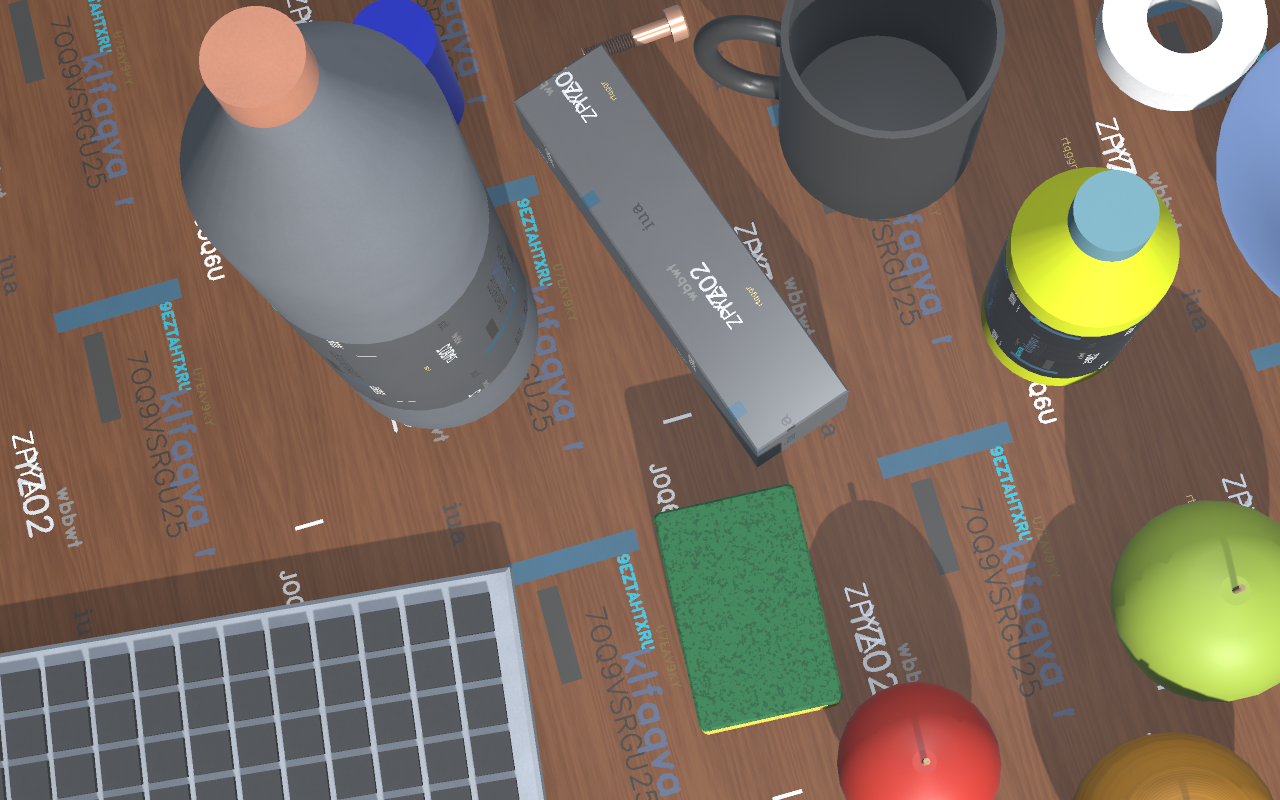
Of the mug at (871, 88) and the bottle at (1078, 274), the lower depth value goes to the bottle.
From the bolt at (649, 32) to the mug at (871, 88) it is 0.100 m.
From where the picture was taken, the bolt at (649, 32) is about 0.846 m away.
